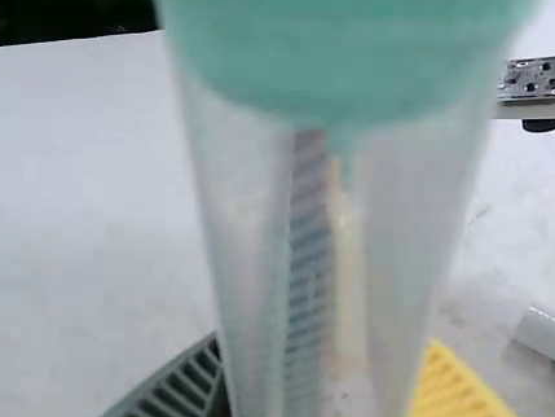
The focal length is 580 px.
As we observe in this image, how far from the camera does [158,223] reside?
31.4cm

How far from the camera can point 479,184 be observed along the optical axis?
1.092 ft

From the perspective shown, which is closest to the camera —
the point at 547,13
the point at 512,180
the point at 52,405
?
the point at 52,405

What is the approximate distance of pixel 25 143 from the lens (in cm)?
36.4

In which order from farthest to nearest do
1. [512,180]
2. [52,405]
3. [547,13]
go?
1. [547,13]
2. [512,180]
3. [52,405]

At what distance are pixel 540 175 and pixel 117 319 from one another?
0.25 meters

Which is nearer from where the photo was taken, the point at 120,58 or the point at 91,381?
the point at 91,381

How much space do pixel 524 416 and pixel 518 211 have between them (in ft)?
0.40

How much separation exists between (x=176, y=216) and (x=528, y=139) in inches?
8.69

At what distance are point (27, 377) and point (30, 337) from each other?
0.068ft

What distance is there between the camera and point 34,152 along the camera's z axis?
35.7 cm

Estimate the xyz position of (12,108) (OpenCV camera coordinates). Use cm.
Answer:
(-17.3, -6.5, 38.9)

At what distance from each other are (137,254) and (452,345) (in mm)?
159

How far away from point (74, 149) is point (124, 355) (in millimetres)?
154

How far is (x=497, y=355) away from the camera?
25.4 cm

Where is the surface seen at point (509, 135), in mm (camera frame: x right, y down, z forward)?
(145, -46, 365)

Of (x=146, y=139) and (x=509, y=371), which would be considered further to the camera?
(x=146, y=139)

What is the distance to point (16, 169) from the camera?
13.67 inches

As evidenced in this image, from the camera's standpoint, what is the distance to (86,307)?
0.28 metres

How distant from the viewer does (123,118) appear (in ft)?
1.25

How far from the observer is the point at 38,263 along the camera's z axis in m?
0.29

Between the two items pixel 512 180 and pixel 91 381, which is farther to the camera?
pixel 512 180

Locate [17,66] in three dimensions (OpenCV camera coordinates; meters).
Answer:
(-0.183, -0.100, 0.422)
